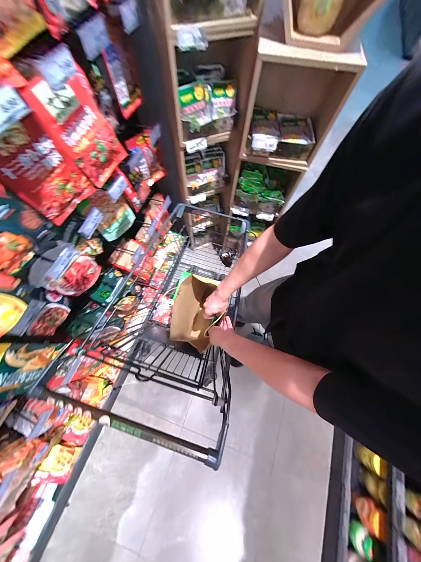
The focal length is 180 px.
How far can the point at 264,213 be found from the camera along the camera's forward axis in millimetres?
1008

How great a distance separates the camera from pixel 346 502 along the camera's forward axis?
37.84 inches

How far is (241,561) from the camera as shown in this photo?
0.95 metres

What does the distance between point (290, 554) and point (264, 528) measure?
0.467 feet

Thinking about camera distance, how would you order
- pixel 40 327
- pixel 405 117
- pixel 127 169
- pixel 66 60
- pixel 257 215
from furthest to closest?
pixel 257 215
pixel 127 169
pixel 40 327
pixel 66 60
pixel 405 117

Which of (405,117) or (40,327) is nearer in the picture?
(405,117)

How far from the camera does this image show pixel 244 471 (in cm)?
111.0

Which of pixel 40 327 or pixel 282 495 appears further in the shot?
pixel 282 495

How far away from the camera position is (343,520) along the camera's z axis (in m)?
0.94

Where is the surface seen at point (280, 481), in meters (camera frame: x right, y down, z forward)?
(0.421, 1.196, 1.088)

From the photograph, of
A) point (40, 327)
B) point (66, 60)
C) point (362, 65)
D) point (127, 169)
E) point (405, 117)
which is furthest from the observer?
point (127, 169)

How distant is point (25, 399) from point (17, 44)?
1.05 meters

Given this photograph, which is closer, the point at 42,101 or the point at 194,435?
the point at 42,101

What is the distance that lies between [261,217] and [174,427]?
1369mm

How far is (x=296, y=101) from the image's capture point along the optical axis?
64.9 cm

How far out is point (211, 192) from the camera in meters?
1.06

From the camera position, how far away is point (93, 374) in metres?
1.02

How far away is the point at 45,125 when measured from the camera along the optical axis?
44.4cm

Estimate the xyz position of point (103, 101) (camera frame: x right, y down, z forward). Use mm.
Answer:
(-340, -568, 577)

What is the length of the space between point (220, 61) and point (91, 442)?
1.90 metres

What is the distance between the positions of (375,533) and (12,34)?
2.06 metres

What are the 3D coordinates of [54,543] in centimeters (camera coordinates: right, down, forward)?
(-76.5, 128.8, 89.3)

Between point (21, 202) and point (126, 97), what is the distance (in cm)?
54.0
